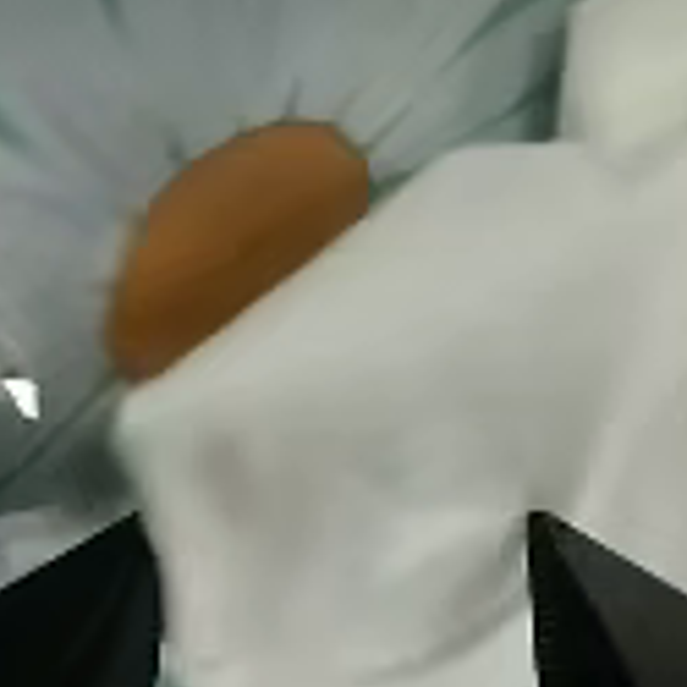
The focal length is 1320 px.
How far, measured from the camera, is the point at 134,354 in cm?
15.3

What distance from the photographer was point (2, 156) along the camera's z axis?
0.438 ft

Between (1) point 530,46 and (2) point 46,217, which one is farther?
(1) point 530,46

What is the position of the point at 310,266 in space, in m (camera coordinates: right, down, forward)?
(-0.004, -0.010, 0.168)

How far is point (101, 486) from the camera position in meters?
0.16

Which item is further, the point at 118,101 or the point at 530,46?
the point at 530,46

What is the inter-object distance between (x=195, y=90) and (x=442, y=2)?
0.122 ft

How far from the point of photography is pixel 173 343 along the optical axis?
158 millimetres

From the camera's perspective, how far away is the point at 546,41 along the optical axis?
182mm

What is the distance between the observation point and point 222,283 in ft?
0.52

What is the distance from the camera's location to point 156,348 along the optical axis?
0.16m

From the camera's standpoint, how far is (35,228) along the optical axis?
13.8 cm

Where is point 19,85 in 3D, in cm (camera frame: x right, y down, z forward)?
(-3.2, -2.5, 13.1)

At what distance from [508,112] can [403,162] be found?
0.02 m

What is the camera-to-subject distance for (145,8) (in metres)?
0.14

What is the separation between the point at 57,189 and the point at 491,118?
0.07 meters

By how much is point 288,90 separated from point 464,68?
0.100ft

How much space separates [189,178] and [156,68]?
1.3 centimetres

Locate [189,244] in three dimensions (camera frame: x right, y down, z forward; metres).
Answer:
(-0.018, -0.011, 0.152)

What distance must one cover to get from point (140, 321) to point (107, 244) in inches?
0.44
